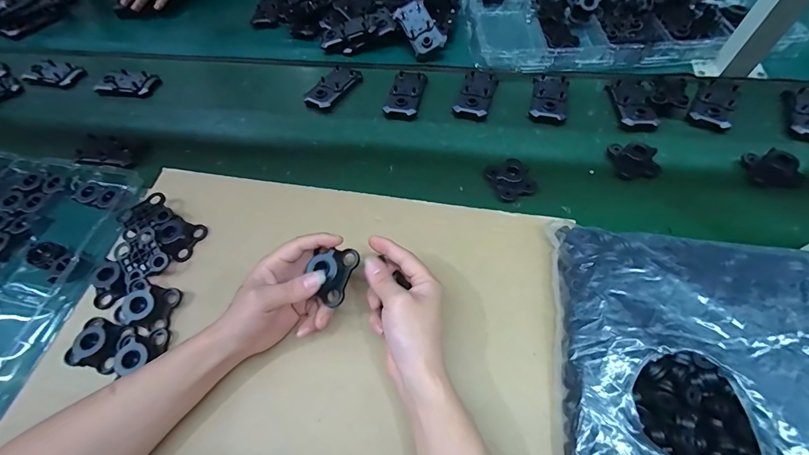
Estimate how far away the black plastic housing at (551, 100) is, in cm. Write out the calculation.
Edges: (549, 75), (549, 123)
Real size ≈ 7.4 cm
Size in pixels = 123 - 75 = 48 px
Focal length ≈ 360 px
Distance = focal length · real size / size in pixels = 360 · 7.4 / 48 = 55.5 cm
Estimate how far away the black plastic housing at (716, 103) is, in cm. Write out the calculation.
Edges: (725, 80), (711, 129)
Real size ≈ 7.4 cm
Size in pixels = √((725 - 711)² + (129 - 80)²) = 51 px
Distance = focal length · real size / size in pixels = 360 · 7.4 / 51 = 52.2 cm
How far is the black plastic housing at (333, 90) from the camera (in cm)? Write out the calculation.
Edges: (310, 106), (352, 68)
Real size ≈ 9.4 cm
Size in pixels = √((352 - 310)² + (106 - 68)²) = 57 px
Distance = focal length · real size / size in pixels = 360 · 9.4 / 57 = 59.4 cm
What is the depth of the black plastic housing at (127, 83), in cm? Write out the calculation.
Edges: (99, 81), (158, 85)
Real size ≈ 10.4 cm
Size in pixels = √((158 - 99)² + (85 - 81)²) = 59 px
Distance = focal length · real size / size in pixels = 360 · 10.4 / 59 = 63.5 cm
